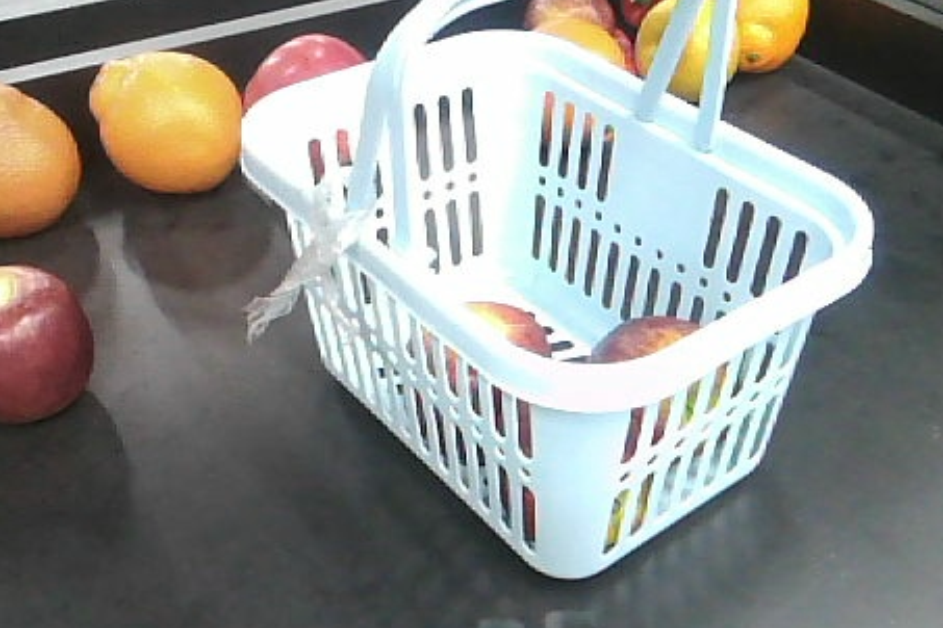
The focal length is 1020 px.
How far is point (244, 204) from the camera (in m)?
0.719
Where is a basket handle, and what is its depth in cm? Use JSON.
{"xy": [425, 17], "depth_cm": 35.4}
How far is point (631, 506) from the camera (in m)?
0.452
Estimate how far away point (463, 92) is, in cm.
57.8
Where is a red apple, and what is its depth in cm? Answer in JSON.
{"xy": [304, 57], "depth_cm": 68.4}
